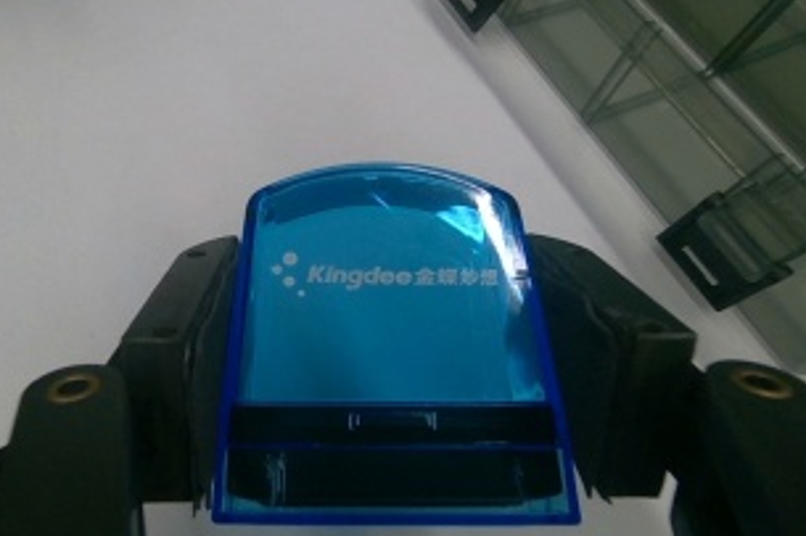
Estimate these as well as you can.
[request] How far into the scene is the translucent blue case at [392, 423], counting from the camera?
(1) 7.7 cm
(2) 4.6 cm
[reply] 1
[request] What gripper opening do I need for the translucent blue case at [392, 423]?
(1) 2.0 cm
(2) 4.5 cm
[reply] 2
